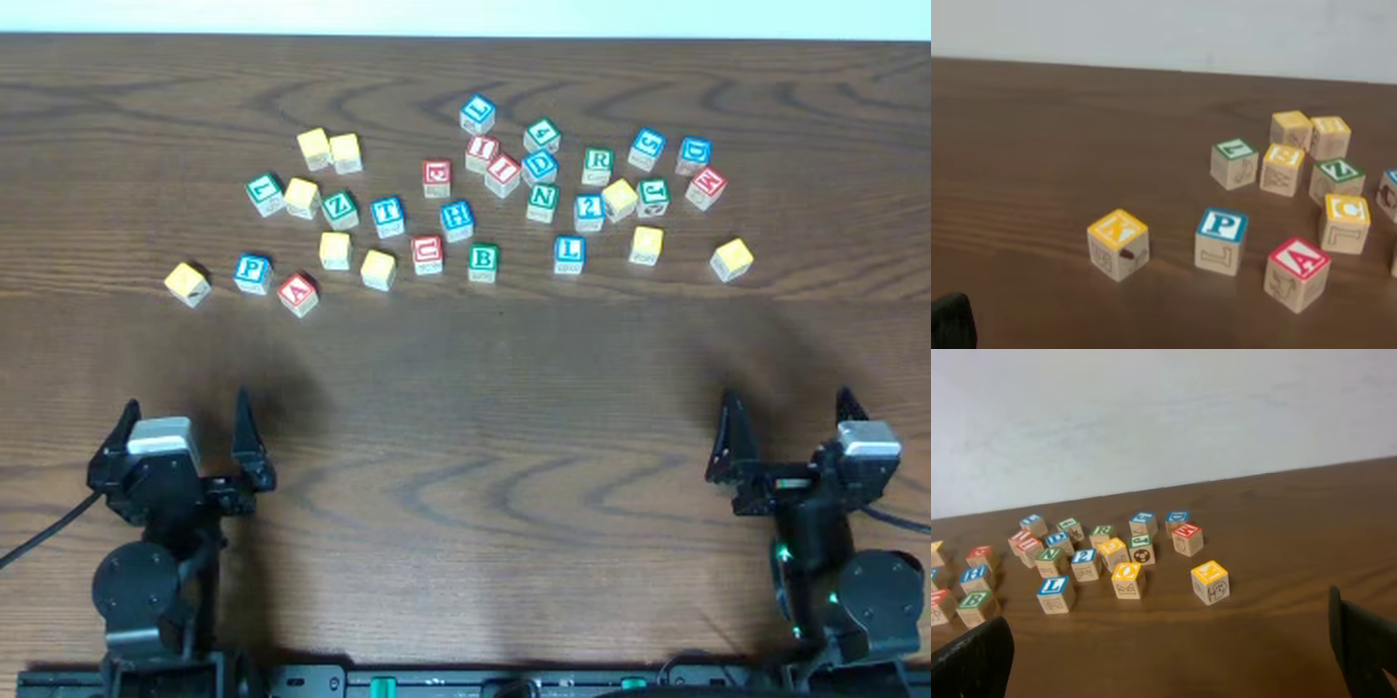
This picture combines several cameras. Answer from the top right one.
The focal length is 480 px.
Q1. In this image, is the block @ (1298, 272) narrower than 3.9 inches? Yes or no?
A1. Yes.

Q2. From this vantage point, how far off is the block @ (1298, 272)? Use inches.
A2. Approximately 11.3 inches.

